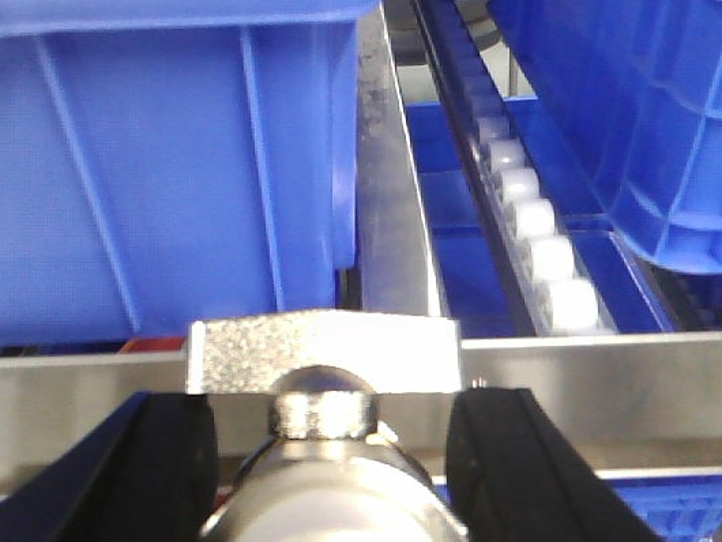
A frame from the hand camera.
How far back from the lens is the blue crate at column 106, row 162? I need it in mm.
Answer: 253 mm
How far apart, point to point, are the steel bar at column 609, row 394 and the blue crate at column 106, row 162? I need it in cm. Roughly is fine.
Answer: 24 cm
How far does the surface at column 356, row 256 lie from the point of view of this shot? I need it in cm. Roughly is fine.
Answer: 33 cm
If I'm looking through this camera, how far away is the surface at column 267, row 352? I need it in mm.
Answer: 111 mm
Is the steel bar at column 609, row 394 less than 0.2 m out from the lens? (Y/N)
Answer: N
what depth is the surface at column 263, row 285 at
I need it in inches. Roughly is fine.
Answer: 12 in
